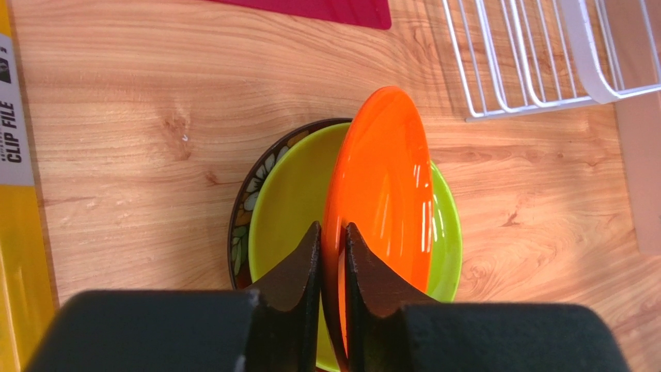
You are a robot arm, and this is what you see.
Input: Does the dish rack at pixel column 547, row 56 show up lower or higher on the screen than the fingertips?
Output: Higher.
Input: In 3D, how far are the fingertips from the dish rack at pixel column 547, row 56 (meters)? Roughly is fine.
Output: 0.36 m.
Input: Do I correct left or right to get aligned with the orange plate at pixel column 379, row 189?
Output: Right.
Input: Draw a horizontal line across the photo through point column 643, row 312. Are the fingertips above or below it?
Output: Above.
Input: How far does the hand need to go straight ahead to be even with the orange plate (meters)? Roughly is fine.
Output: 0.04 m.
